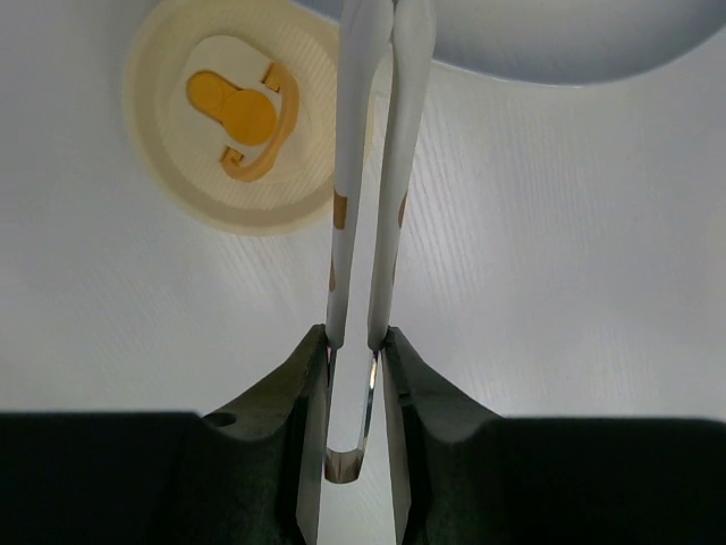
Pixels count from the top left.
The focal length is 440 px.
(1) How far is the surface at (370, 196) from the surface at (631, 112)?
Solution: 5.9 inches
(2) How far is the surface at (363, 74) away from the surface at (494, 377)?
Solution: 9.9 inches
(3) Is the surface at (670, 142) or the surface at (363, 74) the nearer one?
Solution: the surface at (363, 74)
